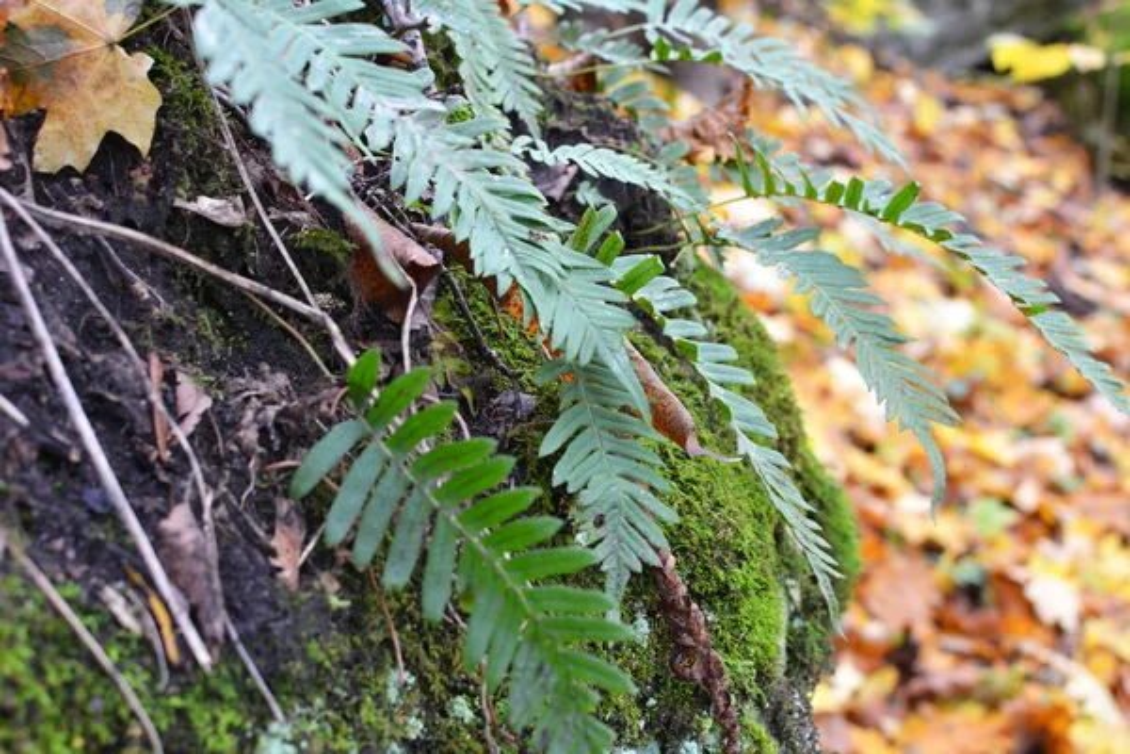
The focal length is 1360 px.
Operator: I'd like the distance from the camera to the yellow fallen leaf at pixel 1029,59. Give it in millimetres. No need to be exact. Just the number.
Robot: 1628
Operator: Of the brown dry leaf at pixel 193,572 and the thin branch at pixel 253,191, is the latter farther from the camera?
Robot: Yep.
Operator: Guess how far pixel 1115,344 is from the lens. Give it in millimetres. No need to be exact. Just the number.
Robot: 1390
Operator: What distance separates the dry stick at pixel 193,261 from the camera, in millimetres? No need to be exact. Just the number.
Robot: 443
